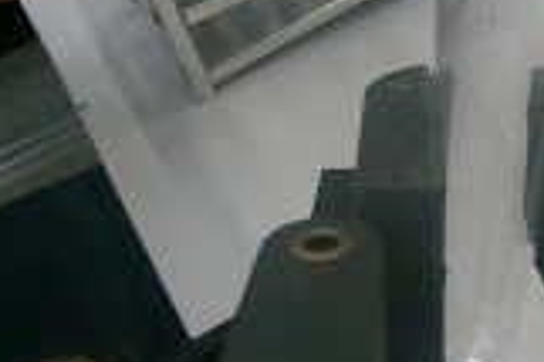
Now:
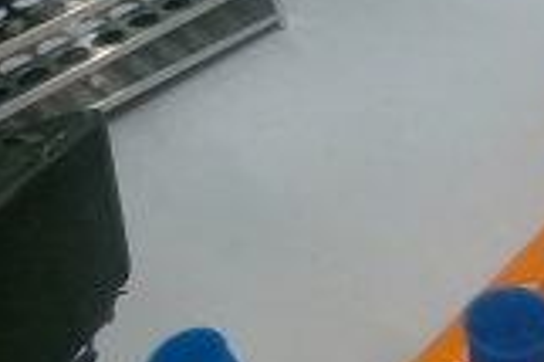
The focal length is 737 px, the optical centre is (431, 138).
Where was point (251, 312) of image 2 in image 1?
out of view
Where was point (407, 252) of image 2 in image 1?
out of view
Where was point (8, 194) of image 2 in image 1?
on the gripper
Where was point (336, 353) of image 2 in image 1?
out of view
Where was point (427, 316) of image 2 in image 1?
out of view
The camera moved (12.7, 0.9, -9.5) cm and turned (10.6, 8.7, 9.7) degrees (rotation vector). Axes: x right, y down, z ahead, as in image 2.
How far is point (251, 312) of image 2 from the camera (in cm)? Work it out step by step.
In image 1: out of view, so can't triangulate
Estimated depth ≈ 30.6 cm
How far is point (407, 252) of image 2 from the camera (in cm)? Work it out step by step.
In image 1: out of view, so can't triangulate
Estimated depth ≈ 32.1 cm
